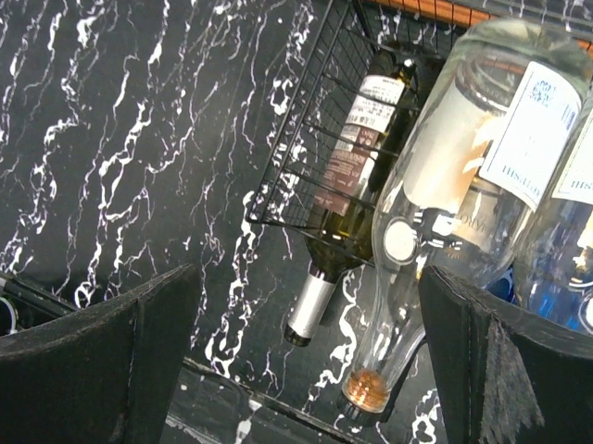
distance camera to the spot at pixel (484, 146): 8 inches
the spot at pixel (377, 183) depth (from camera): 14 inches
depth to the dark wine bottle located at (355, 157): 14 inches
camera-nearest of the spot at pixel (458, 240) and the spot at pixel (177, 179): the spot at pixel (458, 240)
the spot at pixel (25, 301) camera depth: 23 inches
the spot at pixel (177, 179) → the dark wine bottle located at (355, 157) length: 10 inches
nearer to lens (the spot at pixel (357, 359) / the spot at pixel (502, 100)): the spot at pixel (502, 100)
